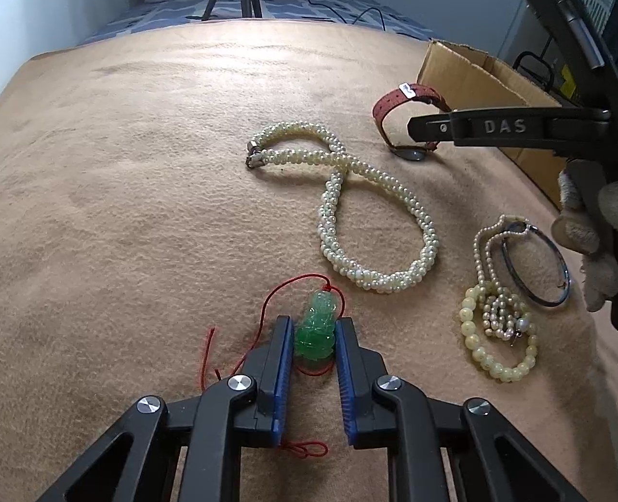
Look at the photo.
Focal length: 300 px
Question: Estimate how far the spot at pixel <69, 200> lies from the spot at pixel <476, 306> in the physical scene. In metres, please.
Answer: 0.254

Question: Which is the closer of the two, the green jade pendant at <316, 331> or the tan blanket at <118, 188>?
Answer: green jade pendant

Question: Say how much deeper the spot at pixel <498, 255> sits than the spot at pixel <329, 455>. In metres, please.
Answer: 0.070

